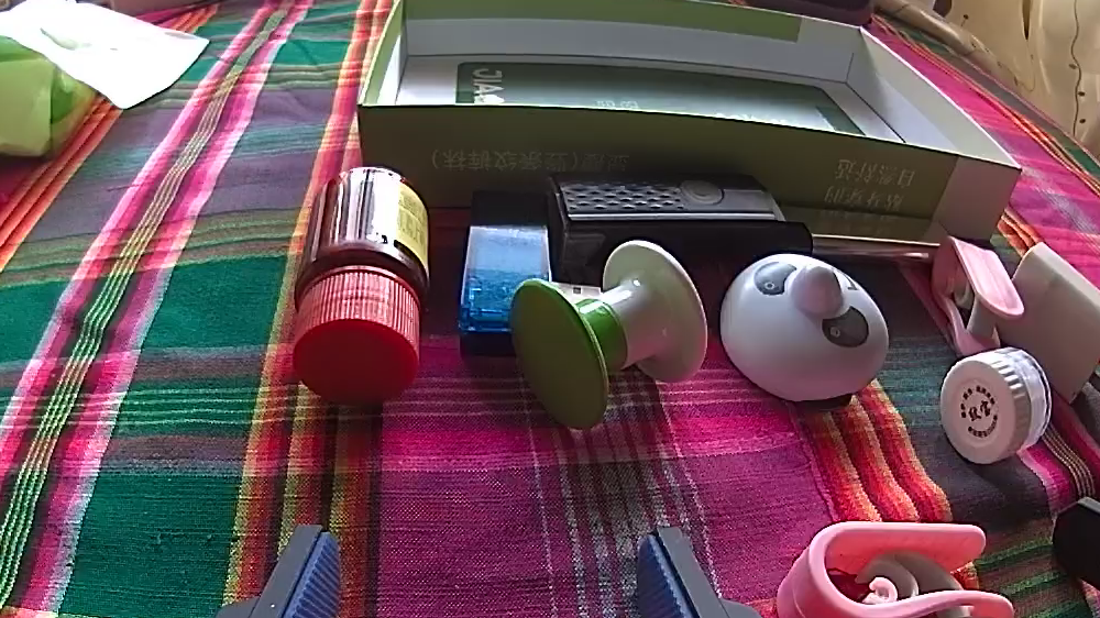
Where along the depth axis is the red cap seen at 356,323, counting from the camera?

0.134 metres

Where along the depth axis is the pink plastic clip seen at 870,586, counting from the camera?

0.105 metres

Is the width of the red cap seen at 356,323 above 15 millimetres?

Yes

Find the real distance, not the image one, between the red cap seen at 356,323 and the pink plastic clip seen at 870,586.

0.111 metres

